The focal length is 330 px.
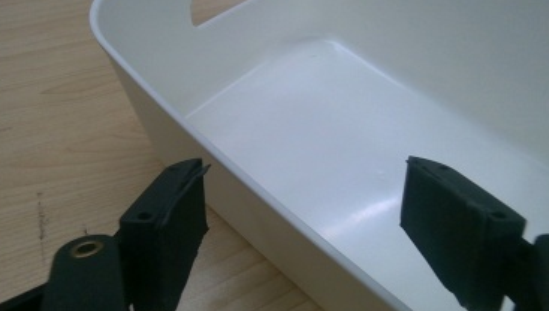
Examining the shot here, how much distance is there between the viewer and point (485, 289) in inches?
2.81

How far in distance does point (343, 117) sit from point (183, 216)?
184mm

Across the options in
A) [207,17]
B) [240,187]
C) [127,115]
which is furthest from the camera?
[207,17]

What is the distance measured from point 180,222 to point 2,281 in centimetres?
14.5

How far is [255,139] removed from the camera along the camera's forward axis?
0.220 meters

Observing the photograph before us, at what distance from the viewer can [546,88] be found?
0.687 ft

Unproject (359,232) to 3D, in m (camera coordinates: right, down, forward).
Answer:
(0.050, 0.046, 0.191)

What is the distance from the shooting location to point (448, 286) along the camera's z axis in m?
0.080

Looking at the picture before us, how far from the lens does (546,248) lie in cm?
6.3

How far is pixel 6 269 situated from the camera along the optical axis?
0.158 m

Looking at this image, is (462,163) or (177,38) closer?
(177,38)

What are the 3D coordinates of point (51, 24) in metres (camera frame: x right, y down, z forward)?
(-0.182, -0.107, 0.262)

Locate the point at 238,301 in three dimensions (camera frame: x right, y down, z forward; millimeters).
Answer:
(-18, 74, 163)

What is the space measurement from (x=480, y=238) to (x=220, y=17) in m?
0.189

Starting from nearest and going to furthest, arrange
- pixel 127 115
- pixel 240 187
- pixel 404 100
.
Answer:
pixel 240 187, pixel 127 115, pixel 404 100

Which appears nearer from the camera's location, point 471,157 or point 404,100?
point 471,157

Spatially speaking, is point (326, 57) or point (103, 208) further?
point (326, 57)

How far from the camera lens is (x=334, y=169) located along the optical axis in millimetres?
213

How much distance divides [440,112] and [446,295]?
14.0cm

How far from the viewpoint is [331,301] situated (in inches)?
5.09

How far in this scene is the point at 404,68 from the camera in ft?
0.866

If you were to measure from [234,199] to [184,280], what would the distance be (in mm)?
42

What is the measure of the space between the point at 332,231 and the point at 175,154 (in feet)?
0.334
